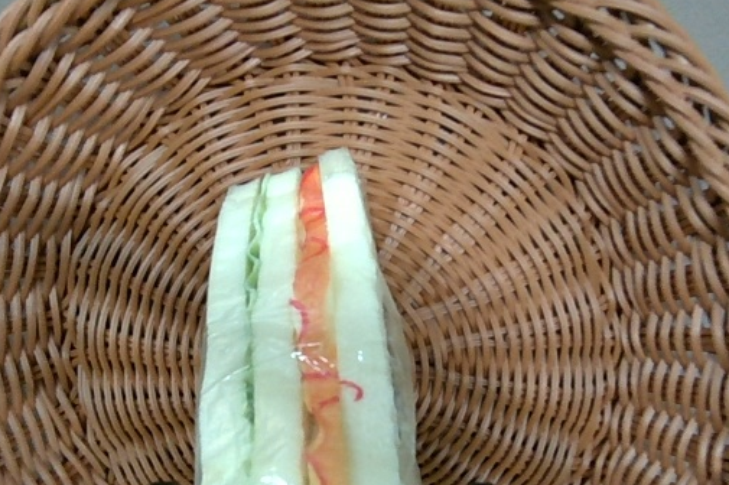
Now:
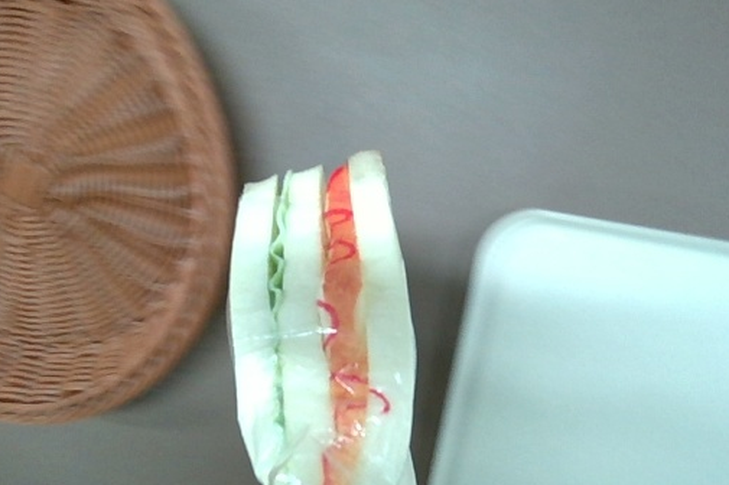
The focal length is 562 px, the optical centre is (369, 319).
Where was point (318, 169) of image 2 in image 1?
moved
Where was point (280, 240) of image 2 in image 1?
moved
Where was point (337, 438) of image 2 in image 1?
moved
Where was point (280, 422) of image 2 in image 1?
moved
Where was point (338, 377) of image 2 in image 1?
moved
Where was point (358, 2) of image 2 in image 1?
out of view
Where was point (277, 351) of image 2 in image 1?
moved
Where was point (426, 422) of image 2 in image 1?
out of view
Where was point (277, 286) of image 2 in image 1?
moved
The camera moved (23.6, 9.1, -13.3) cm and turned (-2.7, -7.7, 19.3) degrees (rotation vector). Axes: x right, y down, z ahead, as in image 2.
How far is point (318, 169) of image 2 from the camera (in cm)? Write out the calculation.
Match in image 1: it moved, so can't triangulate
Estimated depth ≈ 16.0 cm
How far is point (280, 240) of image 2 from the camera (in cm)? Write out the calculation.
Match in image 1: it moved, so can't triangulate
Estimated depth ≈ 14.8 cm
